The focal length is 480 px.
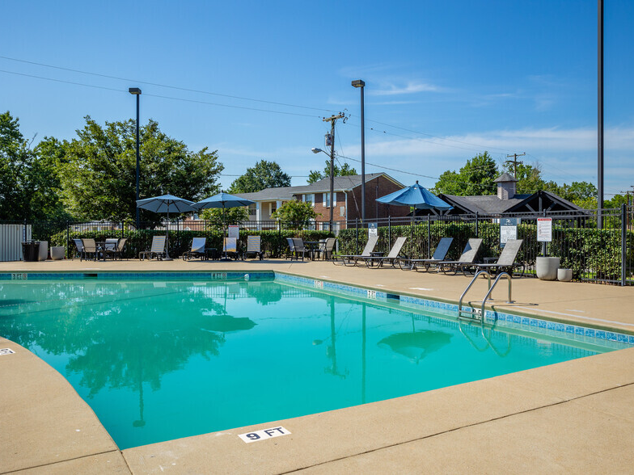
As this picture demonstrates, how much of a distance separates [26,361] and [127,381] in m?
0.94

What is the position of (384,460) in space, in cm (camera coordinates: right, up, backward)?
(32, -105, -224)

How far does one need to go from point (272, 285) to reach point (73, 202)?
1407 cm

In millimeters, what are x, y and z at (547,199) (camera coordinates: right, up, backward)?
(14022, 2283, -28725)

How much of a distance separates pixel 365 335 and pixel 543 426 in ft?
13.3

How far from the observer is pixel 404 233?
15441mm

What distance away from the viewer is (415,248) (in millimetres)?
15007

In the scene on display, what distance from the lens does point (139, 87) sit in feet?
58.0

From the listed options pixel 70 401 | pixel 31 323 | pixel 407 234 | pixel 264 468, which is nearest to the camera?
pixel 264 468

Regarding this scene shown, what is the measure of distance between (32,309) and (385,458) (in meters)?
8.54

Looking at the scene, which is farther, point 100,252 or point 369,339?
point 100,252

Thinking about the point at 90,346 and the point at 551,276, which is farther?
the point at 551,276

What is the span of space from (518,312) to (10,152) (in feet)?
86.7

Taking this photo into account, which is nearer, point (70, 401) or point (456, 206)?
point (70, 401)

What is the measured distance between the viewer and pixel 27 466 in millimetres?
2199

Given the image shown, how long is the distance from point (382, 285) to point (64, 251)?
14.0 m

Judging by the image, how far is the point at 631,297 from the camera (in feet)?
25.7

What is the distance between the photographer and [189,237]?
63.6 feet

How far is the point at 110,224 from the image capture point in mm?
23649

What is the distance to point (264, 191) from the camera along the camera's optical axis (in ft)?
153

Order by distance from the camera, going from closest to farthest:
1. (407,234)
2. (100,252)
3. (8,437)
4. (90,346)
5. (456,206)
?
(8,437)
(90,346)
(407,234)
(100,252)
(456,206)

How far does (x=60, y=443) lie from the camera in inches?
97.1

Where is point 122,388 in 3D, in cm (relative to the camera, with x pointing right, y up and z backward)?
(-186, -145, -460)
